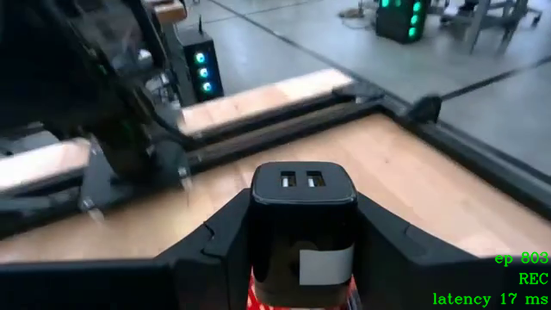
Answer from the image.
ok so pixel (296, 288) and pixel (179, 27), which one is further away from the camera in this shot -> Farther: pixel (179, 27)
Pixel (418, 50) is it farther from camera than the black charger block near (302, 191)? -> Yes
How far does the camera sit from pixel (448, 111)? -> Its depth is about 186 centimeters.
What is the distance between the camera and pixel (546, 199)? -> Roughly 27 centimeters.
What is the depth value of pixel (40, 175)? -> Its depth is about 39 centimeters.
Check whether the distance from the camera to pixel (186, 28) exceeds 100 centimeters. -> Yes
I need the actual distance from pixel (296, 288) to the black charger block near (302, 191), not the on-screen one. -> Best guess: 3 centimeters.
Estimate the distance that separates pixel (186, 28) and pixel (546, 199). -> The distance is about 251 centimeters.
